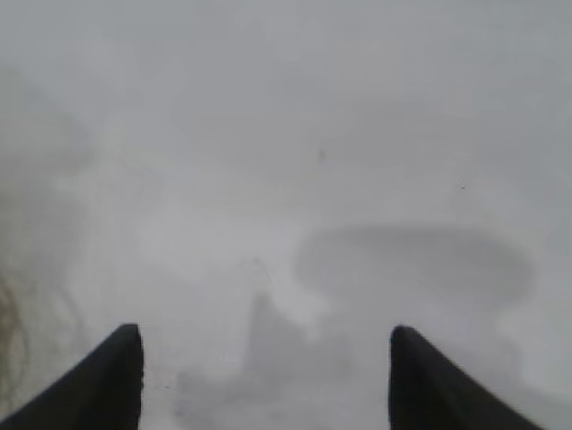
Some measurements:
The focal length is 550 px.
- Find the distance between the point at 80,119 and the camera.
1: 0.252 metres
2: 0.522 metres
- 1
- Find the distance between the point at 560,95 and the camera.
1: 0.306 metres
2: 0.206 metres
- 2
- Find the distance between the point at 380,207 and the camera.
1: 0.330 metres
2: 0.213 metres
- 2
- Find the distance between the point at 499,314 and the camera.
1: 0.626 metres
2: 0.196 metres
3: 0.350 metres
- 2
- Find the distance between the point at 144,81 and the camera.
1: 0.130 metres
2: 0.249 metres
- 2
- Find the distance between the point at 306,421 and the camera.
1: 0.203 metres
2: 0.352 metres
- 1
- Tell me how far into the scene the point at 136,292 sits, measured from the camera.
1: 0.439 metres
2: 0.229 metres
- 2
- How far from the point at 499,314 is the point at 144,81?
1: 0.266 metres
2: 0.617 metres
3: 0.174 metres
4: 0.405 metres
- 3
